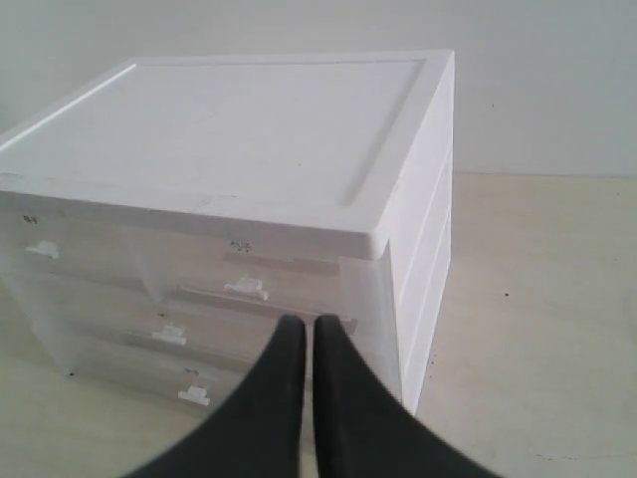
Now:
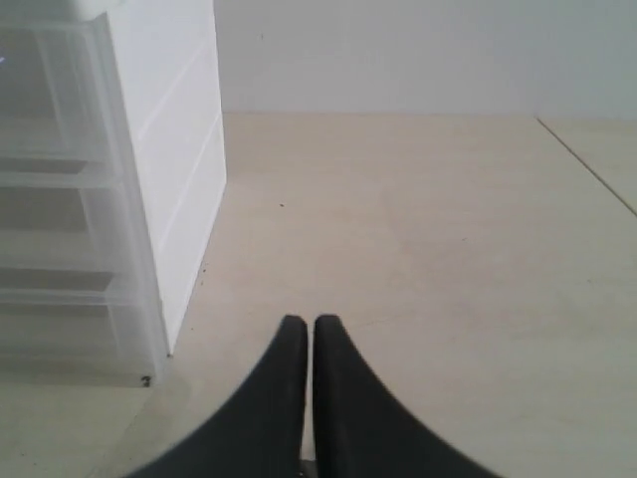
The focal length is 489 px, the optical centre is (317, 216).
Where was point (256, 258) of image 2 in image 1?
[481, 357]
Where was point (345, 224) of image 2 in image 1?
[576, 327]
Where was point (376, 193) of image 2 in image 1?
[613, 289]
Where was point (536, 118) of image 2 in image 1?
out of view
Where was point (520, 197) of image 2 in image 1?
out of view
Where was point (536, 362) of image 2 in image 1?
out of view
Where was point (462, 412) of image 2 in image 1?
out of view
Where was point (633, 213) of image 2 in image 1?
out of view
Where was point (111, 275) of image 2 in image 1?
hidden
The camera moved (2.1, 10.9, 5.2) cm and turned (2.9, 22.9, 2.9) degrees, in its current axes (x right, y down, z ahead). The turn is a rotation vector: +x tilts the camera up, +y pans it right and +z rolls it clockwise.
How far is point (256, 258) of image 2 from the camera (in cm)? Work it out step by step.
Match in image 1: (481, 357)
Lens distortion: small
With the camera's turn undone = (481, 357) rotated by (-2.9, -22.9, -2.9) degrees = (288, 373)
Disparity in y = 373 − 258 = 115 px
Pixels from centre = 373 − 216 = 157 px
Depth = (focal length × move down − pixels from centre × move ahead) / disparity = (489 × 10.9 − 157 × 5.2) / 115 = (5330.1 − 816.4) / 115 = 4513.7 / 115 = 39.2 cm
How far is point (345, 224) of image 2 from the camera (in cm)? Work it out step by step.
Match in image 1: (576, 327)
Lens distortion: small
With the camera's turn undone = (576, 327) rotated by (-2.9, -22.9, -2.9) degrees = (367, 332)
Disparity in y = 332 − 224 = 108 px
Pixels from centre = 332 − 216 = 116 px
Depth = (focal length × move down − pixels from centre × move ahead) / disparity = (489 × 10.9 − 116 × 5.2) / 108 = (5330.1 − 603.2) / 108 = 4726.9 / 108 = 43.8 cm
